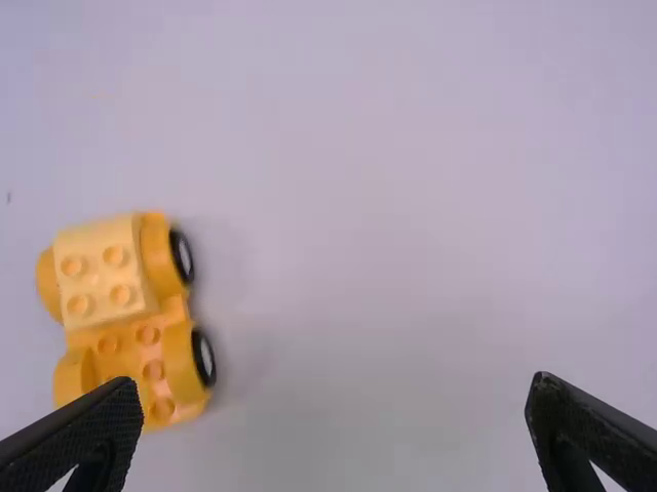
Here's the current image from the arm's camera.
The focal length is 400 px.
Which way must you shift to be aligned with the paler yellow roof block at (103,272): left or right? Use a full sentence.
From the hand's current position, the paler yellow roof block at (103,272) is to the left.
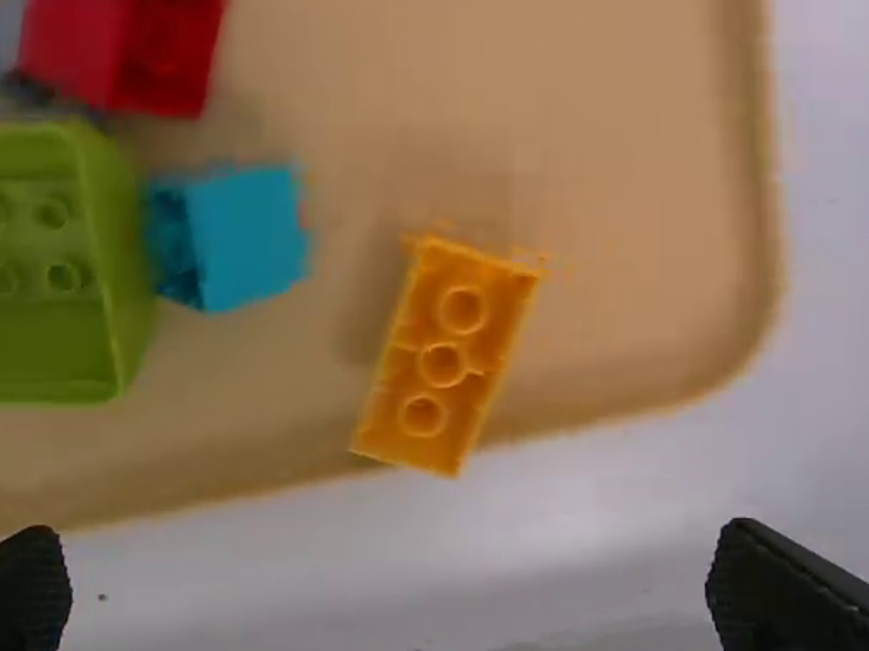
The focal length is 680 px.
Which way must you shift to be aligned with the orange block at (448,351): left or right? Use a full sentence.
From the hand's current position, the orange block at (448,351) is to the right.
